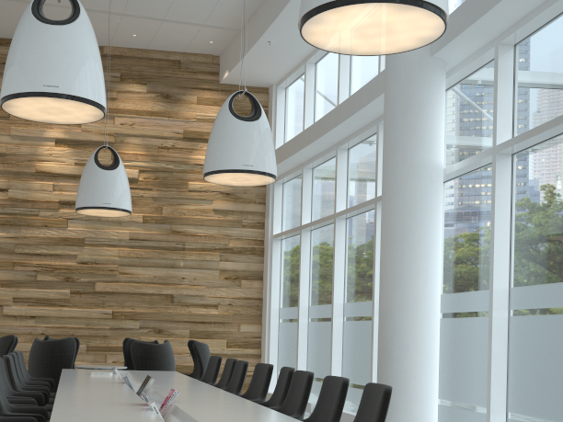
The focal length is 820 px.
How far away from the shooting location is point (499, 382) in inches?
315

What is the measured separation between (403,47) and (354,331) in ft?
24.3

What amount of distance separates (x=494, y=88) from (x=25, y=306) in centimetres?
988

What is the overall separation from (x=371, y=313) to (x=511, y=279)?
146 inches

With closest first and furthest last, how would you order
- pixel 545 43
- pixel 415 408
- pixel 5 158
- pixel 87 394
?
pixel 87 394, pixel 545 43, pixel 415 408, pixel 5 158

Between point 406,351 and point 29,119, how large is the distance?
14.6ft

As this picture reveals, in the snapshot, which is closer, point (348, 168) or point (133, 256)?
point (348, 168)

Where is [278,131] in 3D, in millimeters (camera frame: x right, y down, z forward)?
(-73, -1512, 16132)

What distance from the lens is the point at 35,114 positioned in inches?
276

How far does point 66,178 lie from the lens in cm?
1543

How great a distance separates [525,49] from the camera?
8.30 m

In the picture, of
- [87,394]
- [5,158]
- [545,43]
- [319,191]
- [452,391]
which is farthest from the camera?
[5,158]

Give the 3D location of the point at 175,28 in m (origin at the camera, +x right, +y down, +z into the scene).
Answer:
(-1.92, -3.24, 15.04)

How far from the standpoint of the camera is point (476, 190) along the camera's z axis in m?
9.01

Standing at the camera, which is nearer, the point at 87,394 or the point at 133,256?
the point at 87,394

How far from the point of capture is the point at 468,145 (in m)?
9.30

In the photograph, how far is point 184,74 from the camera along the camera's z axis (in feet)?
53.2

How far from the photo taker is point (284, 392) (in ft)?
23.4

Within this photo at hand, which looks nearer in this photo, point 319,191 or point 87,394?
point 87,394

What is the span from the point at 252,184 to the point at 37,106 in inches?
145

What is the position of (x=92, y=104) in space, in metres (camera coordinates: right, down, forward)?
(-1.54, -0.86, 6.71)

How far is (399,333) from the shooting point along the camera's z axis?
867cm

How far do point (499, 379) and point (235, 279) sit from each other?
841 cm
